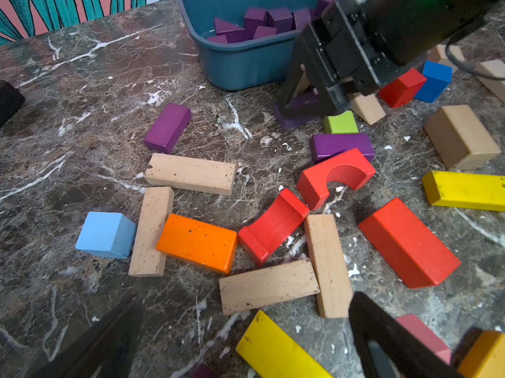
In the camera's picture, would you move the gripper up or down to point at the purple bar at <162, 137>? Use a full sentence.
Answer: To point right at the purple bar at <162, 137>, the image-frame shift for the gripper is up.
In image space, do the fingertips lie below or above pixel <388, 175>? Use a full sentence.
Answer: In the photo, the fingertips are below pixel <388, 175>.
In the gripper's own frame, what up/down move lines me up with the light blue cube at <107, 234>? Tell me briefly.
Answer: The gripper should go 0.023 m down.
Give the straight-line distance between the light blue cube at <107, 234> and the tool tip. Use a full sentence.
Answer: Right now, the light blue cube at <107, 234> is 0.132 m from the gripper tips.
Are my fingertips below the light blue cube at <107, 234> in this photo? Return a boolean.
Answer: True.
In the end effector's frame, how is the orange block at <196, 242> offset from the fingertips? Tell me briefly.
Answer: You'd move 0.038 m left, 0.026 m down and 0.067 m forward.
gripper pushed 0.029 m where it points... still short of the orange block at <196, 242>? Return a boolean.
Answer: true
